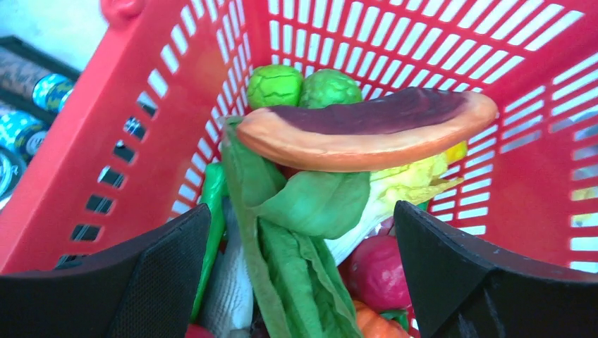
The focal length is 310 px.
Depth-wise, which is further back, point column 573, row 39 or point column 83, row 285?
point column 573, row 39

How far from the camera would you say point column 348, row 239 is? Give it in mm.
296

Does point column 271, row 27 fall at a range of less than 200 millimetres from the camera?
no

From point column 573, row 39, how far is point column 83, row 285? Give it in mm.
330

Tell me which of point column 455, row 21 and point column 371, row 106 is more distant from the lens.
point column 371, row 106

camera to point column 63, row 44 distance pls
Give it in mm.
397

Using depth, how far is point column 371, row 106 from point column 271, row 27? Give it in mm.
133

